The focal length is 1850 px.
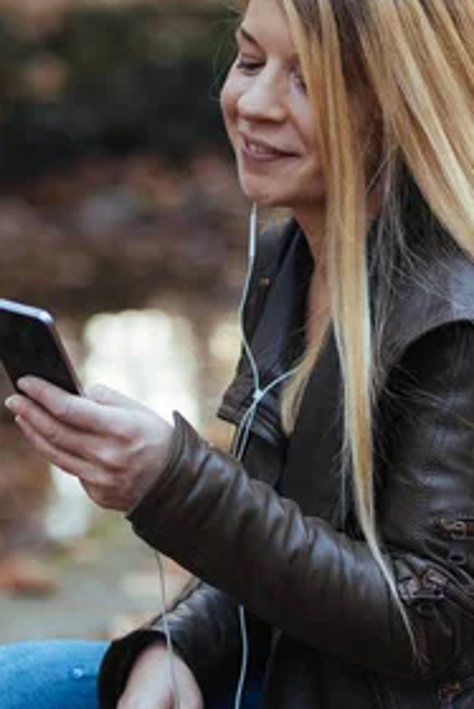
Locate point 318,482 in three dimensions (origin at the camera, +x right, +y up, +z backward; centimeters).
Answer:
(9, -15, -216)

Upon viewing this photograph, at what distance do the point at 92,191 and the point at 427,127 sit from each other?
32.2ft

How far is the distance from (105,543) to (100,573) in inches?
15.7

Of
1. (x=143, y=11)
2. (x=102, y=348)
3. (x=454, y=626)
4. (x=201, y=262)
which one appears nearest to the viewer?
(x=454, y=626)

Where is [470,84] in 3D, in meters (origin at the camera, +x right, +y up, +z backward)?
(0.27, 0.31, -2.14)

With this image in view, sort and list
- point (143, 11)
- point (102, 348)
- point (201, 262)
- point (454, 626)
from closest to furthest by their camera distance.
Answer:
point (454, 626)
point (102, 348)
point (201, 262)
point (143, 11)

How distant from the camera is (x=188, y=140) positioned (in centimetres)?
1248

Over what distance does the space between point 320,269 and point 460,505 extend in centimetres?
39

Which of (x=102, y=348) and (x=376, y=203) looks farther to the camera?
(x=102, y=348)

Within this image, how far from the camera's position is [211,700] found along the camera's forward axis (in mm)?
2421

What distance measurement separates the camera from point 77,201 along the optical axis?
38.0 ft

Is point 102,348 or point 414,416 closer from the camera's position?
point 414,416

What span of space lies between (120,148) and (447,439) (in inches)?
416

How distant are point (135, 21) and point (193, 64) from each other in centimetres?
48

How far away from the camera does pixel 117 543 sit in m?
5.88

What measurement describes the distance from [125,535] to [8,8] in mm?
6712

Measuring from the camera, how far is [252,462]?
2.28m

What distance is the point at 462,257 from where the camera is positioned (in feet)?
6.81

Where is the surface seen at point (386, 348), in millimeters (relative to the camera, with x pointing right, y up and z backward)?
(166, 7, -2067)

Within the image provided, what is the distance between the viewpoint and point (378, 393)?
2068 mm

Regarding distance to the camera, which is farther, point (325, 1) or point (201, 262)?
point (201, 262)

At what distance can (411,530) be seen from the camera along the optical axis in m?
2.04

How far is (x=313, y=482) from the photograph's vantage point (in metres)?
2.17
